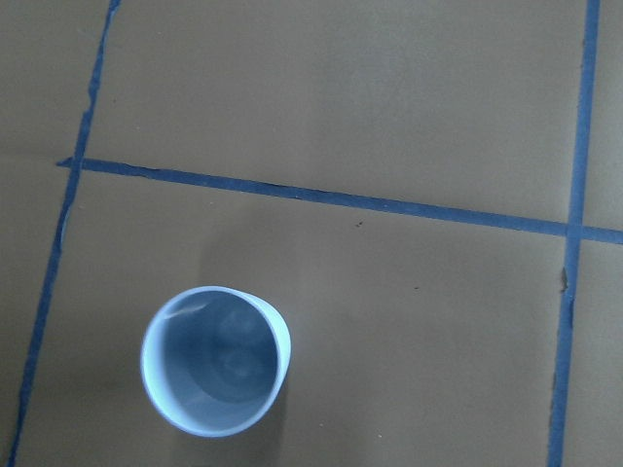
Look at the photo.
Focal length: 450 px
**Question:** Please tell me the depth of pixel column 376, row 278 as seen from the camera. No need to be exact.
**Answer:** From the viewpoint of this photo, pixel column 376, row 278 is 0.34 m away.

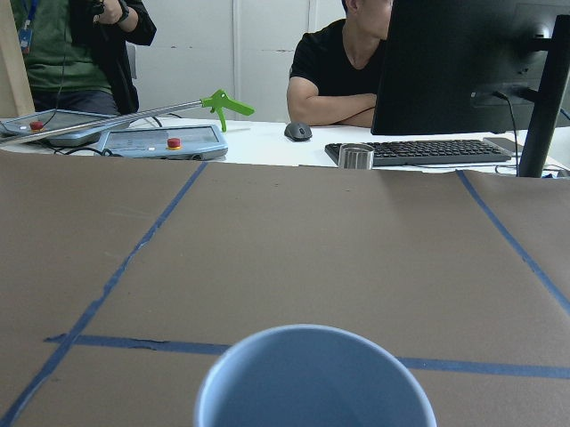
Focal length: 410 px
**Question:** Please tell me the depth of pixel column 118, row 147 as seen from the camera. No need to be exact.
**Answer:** From the viewpoint of this photo, pixel column 118, row 147 is 0.96 m away.

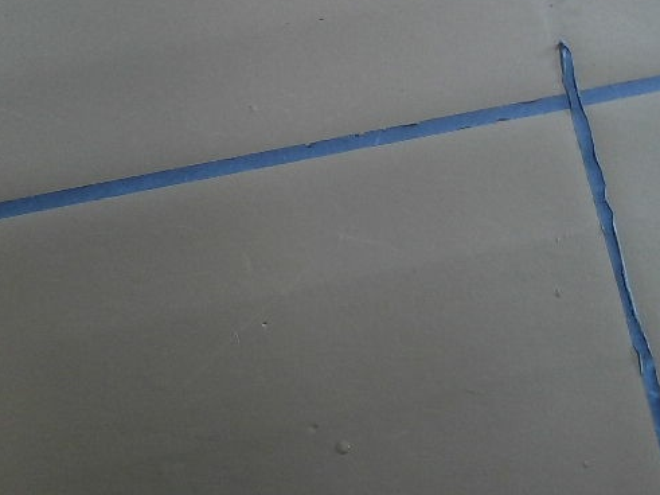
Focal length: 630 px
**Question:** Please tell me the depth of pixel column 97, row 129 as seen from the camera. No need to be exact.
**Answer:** From the viewpoint of this photo, pixel column 97, row 129 is 0.38 m away.

